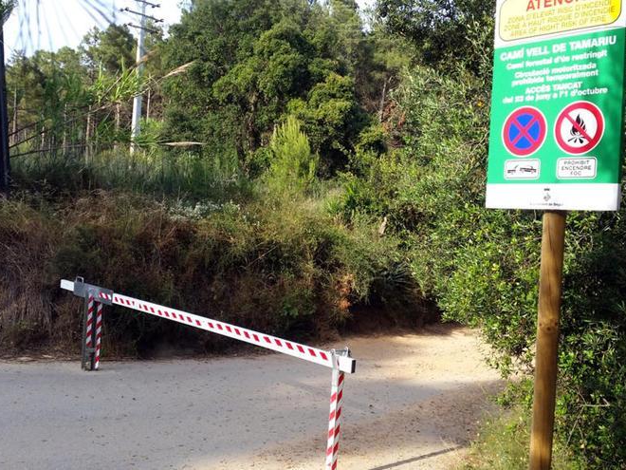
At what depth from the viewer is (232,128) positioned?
27.3m

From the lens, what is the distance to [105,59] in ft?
13.3

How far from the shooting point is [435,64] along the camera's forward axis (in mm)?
7485

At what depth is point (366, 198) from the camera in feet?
47.7

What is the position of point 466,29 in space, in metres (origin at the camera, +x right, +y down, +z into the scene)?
(1.47, -1.97, 6.89)

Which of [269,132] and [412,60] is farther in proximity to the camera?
[269,132]

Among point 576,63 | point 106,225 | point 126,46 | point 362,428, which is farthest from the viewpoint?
point 106,225

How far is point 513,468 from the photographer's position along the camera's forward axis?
539cm

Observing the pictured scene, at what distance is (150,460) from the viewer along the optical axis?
584 centimetres

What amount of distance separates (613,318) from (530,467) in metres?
1.44

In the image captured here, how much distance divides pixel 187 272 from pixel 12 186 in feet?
12.2

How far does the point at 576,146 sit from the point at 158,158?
12792 mm

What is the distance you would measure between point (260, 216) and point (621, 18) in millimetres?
9704

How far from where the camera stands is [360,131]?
26.9 meters

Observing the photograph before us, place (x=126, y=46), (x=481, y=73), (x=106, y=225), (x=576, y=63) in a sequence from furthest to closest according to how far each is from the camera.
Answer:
(x=106, y=225) → (x=481, y=73) → (x=576, y=63) → (x=126, y=46)

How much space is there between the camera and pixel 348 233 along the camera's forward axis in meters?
13.6

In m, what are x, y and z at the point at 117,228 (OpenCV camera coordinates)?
(-3.09, -0.10, 11.25)

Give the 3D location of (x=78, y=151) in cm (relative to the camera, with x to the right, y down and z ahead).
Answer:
(-469, -167, 1425)

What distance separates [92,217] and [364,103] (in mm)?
27368

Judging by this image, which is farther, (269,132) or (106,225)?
(269,132)

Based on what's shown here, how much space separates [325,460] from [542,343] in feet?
8.88

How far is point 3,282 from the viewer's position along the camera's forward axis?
413 inches

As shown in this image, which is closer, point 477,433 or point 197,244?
point 477,433
